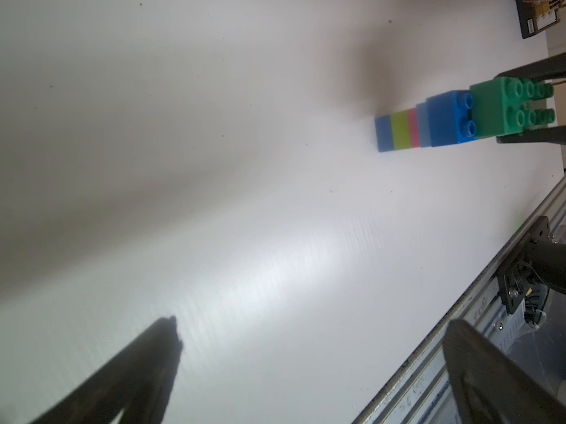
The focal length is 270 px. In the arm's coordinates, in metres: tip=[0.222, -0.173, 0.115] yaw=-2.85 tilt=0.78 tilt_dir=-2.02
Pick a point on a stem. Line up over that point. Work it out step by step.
Stem: pixel (395, 132)
Spot straight below the gripper: (223, 270)
Gap right in the image ≈ 0.142 m
Gap up in the image ≈ 0.099 m
Image right, in the arm's axes = (cos(yaw), sin(yaw)) = (cos(-2.85), sin(-2.85)) = (-0.958, -0.287)
Image up, in the arm's axes = (-sin(yaw), cos(yaw)) = (0.287, -0.958)
Move = gap right × image right + gap up × image up = 0.142 × (-0.958, -0.287) + 0.099 × (0.287, -0.958) = (-0.108, -0.136) m
Target = tip + move = (0.222, -0.173) + (-0.108, -0.136) = (0.114, -0.309) m
Distance to move = √((-0.108)² + (-0.136)²) = 0.174 m
Lined up before the move (within 0.02 m)? 0.174 ≥ 0.02, so no
